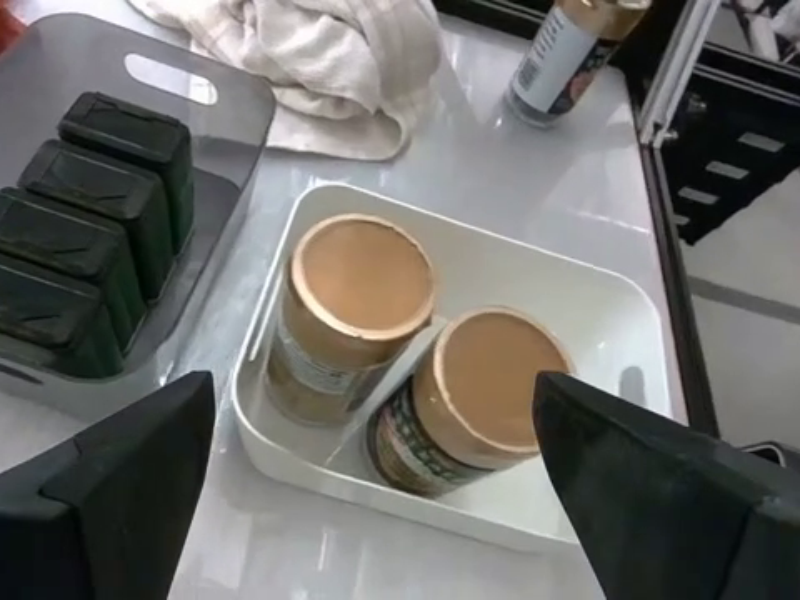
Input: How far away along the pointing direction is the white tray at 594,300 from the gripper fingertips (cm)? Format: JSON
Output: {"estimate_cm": 18.4}
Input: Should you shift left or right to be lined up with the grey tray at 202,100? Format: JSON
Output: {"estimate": "left"}
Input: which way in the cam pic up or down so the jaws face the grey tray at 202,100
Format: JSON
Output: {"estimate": "up"}
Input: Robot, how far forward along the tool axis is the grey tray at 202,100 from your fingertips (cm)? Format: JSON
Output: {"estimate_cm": 24.9}
